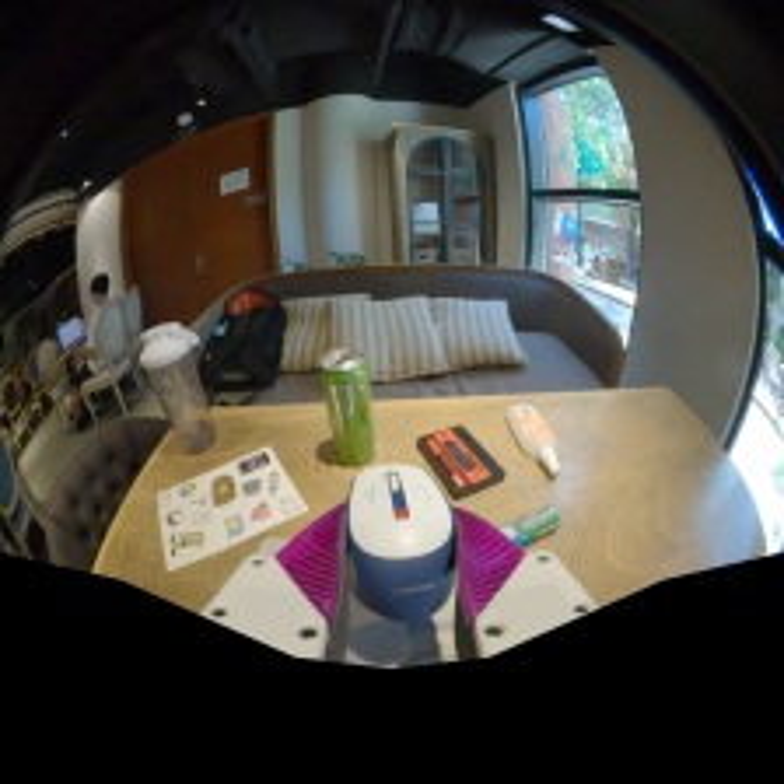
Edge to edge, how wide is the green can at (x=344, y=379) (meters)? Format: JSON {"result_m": 0.05}
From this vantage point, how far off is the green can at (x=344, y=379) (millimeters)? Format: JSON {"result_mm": 351}
